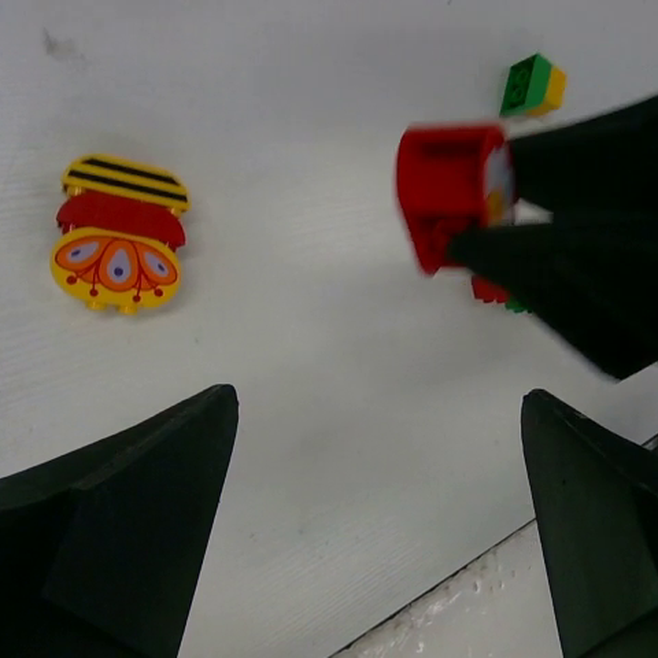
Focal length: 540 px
| end effector to the small green brick located at (527, 88) axial (inches) | 14.2 |
| left or right the small green brick located at (527, 88) | right |
